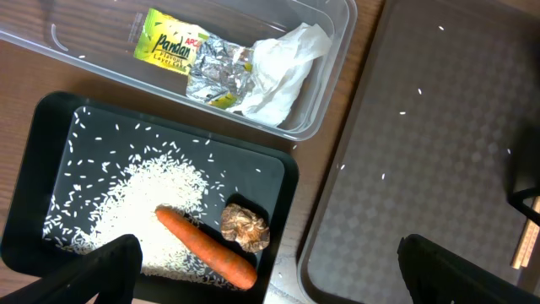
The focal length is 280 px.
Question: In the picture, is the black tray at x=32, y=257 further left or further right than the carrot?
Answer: left

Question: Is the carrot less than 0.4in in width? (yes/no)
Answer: no

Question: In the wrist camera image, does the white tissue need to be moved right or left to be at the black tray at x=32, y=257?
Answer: left

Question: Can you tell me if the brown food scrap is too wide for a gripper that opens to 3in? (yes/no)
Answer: no

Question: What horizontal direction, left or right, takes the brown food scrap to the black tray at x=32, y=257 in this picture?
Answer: left

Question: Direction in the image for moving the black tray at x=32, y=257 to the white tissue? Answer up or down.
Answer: up

